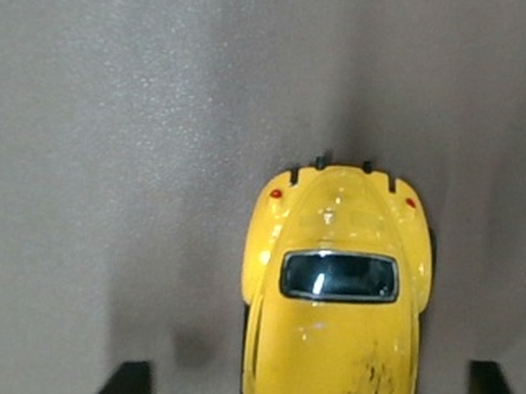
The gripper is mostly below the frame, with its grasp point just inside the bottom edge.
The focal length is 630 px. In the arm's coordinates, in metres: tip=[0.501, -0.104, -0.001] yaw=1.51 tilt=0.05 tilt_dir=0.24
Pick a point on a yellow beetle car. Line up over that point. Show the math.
Yellow beetle car: at (331, 365)
Spot straight below the gripper: (310, 382)
Offset right in the image ≈ 0.006 m
Offset up in the image ≈ 0.017 m
Image right, in the arm's axes = (cos(yaw), sin(yaw)) = (cos(1.51), sin(1.51)) = (0.061, 0.998)
Image up, in the arm's axes = (-sin(yaw), cos(yaw)) = (-0.998, 0.061)
Move = offset right × image right + offset up × image up = 0.006 × (0.061, 0.998) + 0.017 × (-0.998, 0.061) = (-0.017, 0.007) m
Goal = tip + move = (0.501, -0.104) + (-0.017, 0.007) = (0.484, -0.097) m
Distance to move = √((-0.017)² + 0.007²) = 0.018 m
Lined up already (within 0.02 m)? 0.018 < 0.02, so yes
